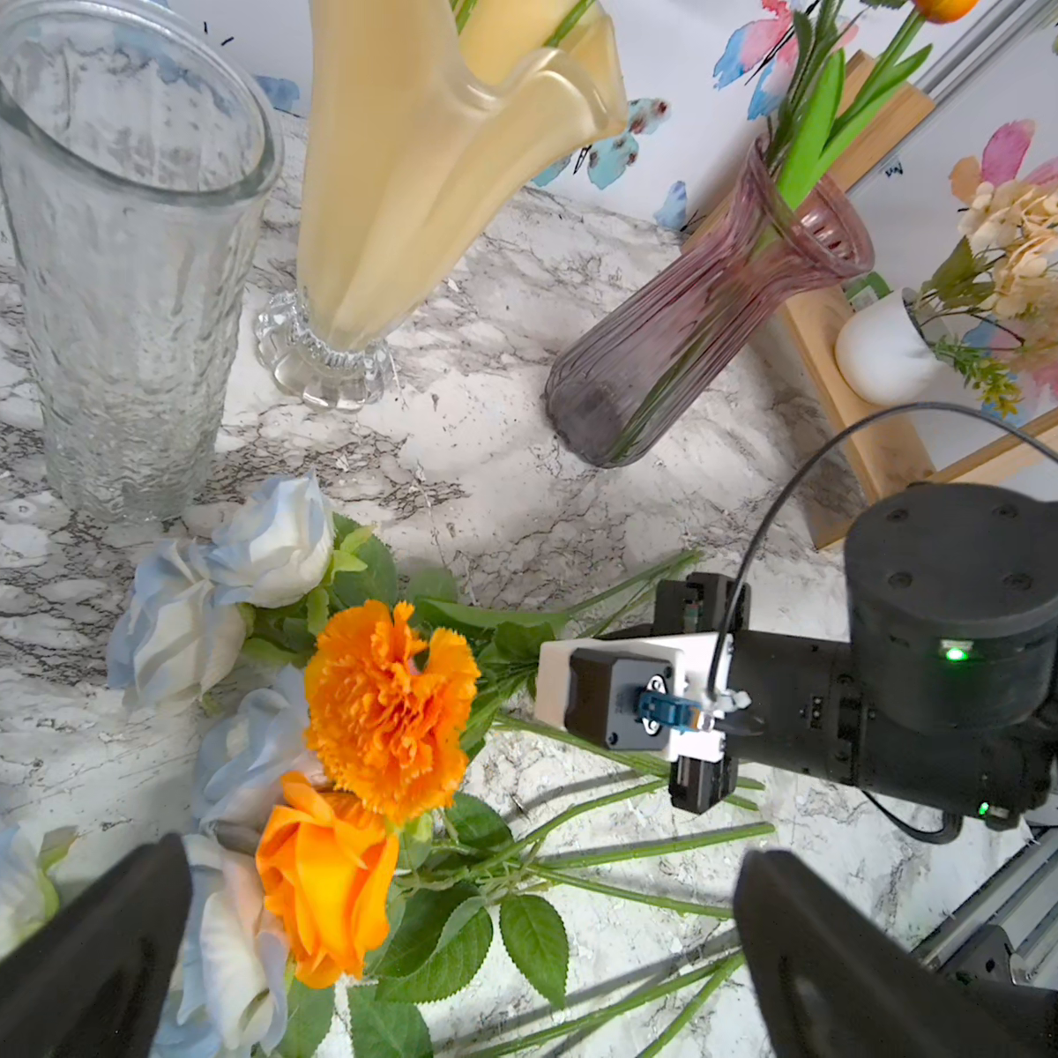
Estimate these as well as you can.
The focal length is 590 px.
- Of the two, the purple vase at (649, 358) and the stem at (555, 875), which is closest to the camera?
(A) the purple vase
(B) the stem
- B
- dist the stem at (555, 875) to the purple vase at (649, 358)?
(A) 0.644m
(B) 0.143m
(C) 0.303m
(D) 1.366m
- C
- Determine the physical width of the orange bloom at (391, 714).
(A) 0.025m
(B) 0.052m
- B
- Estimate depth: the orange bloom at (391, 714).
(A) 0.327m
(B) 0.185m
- B
